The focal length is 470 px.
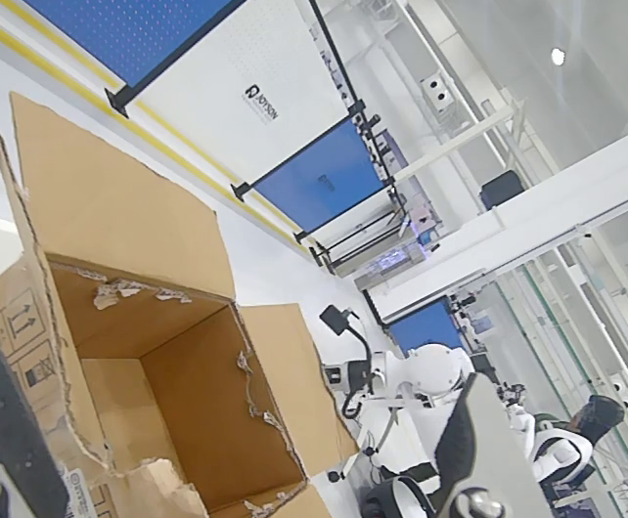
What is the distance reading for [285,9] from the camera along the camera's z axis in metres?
2.653

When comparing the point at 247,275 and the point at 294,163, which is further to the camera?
the point at 294,163

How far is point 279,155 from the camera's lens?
3766 millimetres

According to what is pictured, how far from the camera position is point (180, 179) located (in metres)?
3.023

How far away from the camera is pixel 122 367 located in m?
0.552

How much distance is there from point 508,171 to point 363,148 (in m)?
3.642

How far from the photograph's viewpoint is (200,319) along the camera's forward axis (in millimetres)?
566

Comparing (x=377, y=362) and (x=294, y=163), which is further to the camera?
(x=294, y=163)

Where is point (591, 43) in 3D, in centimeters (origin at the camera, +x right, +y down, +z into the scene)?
(366.7, -284.5, 729.1)

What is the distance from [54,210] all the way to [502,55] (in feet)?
28.262

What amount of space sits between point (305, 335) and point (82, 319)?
1.085 feet

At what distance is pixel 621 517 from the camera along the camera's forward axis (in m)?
7.119

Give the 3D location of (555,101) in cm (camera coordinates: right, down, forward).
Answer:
(334.8, -217.3, 758.4)

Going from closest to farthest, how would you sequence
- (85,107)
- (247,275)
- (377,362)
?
(377,362), (85,107), (247,275)

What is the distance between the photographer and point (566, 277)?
7.794 metres

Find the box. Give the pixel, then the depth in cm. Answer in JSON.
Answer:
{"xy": [150, 387], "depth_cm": 57.8}

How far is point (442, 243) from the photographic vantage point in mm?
6961

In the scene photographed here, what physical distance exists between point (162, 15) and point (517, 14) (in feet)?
23.046
